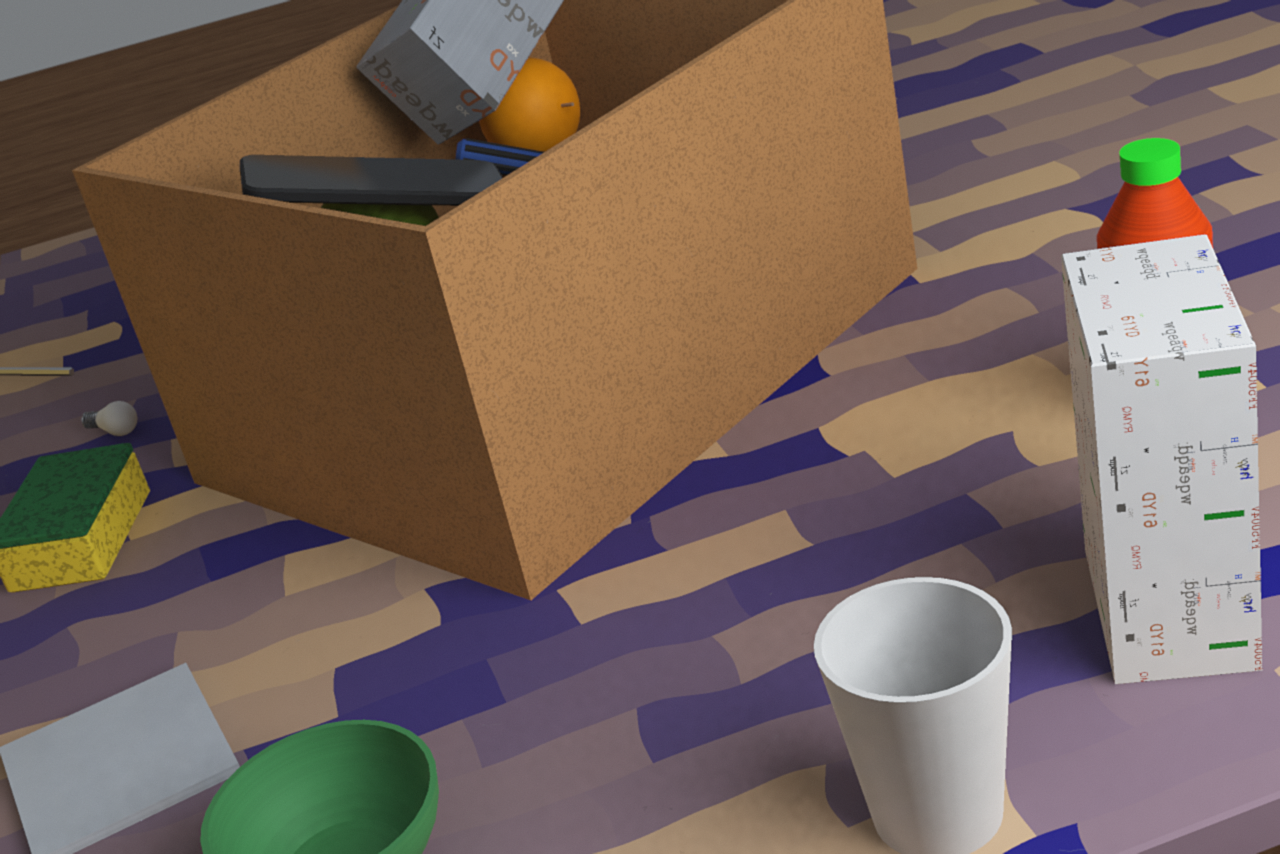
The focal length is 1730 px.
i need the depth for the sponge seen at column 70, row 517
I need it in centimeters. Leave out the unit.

103.0

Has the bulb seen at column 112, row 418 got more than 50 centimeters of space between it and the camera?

Yes

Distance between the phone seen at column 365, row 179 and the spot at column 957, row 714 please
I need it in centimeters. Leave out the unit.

50.2

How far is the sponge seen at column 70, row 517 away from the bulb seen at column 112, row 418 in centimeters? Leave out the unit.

16.2

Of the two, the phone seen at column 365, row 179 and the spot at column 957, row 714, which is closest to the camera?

spot at column 957, row 714

